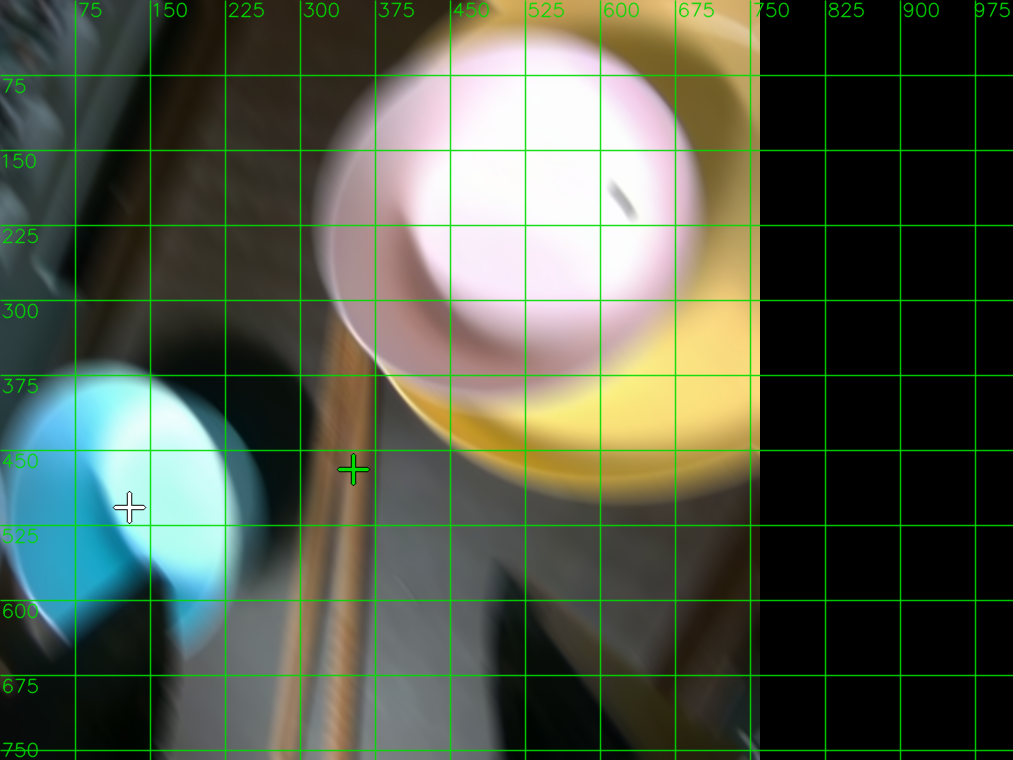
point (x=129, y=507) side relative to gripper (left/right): left
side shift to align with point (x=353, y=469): right 1.2 centimetres
